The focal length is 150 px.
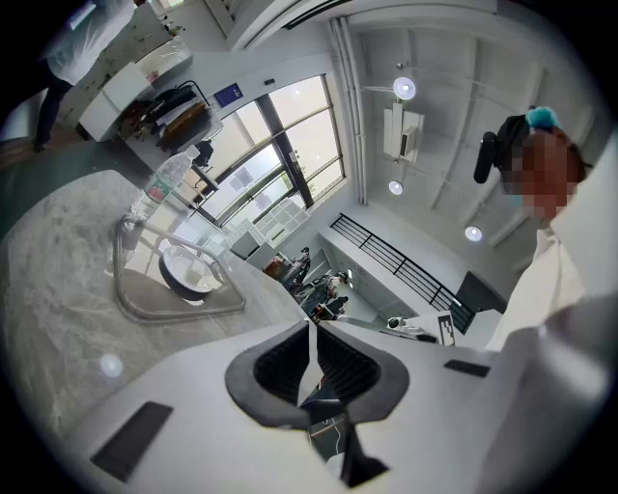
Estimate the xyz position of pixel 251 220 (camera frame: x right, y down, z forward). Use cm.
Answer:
(-165.6, -72.8, 386.5)

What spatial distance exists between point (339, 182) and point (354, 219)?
5.317 feet

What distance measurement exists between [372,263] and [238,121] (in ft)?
17.621

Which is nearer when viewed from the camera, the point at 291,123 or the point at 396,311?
the point at 291,123

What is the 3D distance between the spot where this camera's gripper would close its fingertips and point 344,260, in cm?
644.2

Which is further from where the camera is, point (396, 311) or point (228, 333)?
point (396, 311)

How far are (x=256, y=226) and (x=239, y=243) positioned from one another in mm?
738

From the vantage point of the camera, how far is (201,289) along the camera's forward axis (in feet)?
0.985

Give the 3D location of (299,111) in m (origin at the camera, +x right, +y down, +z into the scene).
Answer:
(-0.278, -3.396, 2.869)

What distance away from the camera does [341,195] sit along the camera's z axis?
17.866 ft

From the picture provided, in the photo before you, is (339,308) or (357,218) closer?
(339,308)

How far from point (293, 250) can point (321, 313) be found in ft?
8.824

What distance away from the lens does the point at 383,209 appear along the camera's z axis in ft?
18.527

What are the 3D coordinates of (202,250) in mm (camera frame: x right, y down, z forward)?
(-385, 14, 447)

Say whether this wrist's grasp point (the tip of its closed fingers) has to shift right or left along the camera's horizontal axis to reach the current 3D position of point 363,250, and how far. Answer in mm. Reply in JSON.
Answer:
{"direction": "right", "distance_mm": 1930}

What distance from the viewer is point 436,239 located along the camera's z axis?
4.429 metres

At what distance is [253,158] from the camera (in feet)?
9.871

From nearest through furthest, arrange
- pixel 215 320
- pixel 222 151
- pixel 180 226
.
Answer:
pixel 215 320 < pixel 180 226 < pixel 222 151

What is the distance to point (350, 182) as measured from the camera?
534.2 cm

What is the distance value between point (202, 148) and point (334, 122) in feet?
12.403

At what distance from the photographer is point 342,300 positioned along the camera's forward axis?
12.719 feet

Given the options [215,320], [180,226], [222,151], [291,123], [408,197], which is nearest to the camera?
[215,320]

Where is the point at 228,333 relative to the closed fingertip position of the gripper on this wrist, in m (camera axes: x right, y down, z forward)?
(-0.196, 0.145, 0.167)

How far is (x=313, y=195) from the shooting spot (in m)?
5.000

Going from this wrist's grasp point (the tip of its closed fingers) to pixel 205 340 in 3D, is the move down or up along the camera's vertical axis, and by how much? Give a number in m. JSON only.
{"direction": "down", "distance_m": 0.122}

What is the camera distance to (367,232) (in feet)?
17.884

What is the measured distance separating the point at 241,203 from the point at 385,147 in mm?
4511
